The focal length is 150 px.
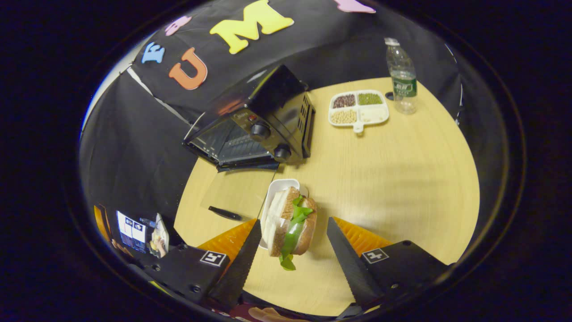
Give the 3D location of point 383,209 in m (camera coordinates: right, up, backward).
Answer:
(0.163, -0.088, -0.194)

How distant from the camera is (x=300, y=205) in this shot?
0.526ft

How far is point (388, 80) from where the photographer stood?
1.139 feet

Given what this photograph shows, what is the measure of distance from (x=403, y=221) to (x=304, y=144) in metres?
0.269

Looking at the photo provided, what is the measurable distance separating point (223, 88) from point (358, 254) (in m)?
0.836

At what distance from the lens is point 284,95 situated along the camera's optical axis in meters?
0.273

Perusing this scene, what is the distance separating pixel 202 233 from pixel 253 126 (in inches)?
18.85

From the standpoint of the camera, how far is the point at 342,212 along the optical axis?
0.232 m

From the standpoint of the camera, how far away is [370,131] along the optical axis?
29.1 cm

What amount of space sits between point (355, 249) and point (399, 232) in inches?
6.51

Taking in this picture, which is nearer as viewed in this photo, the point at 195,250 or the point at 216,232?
the point at 195,250

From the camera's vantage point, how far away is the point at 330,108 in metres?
0.379

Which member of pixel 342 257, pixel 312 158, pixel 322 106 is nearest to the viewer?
pixel 342 257

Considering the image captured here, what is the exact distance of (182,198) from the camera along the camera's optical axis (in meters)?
0.715

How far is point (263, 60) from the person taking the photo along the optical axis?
472mm

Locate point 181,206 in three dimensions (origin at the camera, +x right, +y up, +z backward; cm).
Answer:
(-65.2, -29.5, -66.3)

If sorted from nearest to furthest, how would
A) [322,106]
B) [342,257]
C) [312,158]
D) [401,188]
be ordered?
1. [342,257]
2. [401,188]
3. [312,158]
4. [322,106]

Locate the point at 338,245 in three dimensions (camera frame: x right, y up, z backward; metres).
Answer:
(0.044, -0.082, -0.102)

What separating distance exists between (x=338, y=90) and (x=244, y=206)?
0.556 m

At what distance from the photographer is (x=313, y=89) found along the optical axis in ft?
1.851

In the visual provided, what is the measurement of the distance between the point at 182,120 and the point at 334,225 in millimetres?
1026

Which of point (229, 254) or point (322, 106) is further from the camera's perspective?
point (322, 106)

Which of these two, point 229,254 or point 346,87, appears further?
point 346,87
